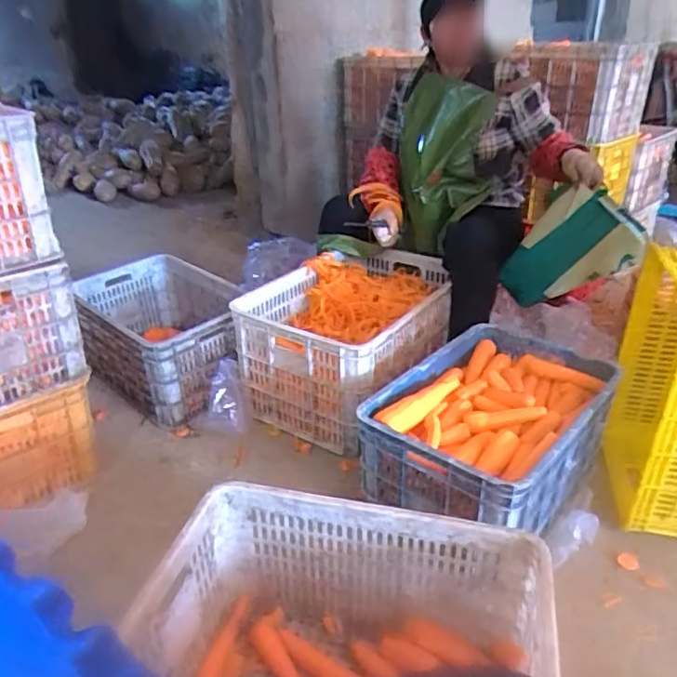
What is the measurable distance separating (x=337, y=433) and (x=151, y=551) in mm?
492

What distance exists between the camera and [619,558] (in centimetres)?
114.6

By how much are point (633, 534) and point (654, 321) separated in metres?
0.492

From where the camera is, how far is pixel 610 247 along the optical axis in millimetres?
1600

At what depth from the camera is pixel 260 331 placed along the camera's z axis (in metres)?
1.460

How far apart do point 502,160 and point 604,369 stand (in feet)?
2.687

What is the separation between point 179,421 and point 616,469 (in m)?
1.132

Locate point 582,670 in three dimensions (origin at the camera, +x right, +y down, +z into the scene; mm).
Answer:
(415, 563, 987)

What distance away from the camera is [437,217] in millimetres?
1748

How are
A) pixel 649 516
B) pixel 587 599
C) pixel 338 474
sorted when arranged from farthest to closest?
pixel 338 474, pixel 649 516, pixel 587 599

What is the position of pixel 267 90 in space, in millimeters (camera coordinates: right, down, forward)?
(-283, -987, 2314)

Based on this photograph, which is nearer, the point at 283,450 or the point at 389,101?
the point at 283,450

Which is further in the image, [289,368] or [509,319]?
[509,319]

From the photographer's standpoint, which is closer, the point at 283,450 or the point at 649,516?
the point at 649,516

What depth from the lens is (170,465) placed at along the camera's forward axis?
141.0 cm

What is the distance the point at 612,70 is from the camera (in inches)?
67.69

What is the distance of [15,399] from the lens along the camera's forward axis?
119.7 centimetres

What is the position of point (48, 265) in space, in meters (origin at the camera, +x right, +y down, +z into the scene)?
(-0.582, -0.147, 1.167)

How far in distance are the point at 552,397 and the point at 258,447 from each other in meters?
0.736

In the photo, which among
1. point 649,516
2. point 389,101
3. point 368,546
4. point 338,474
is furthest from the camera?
point 389,101

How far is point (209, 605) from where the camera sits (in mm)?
975

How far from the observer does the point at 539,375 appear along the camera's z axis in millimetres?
1347

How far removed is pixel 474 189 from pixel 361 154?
73.5cm
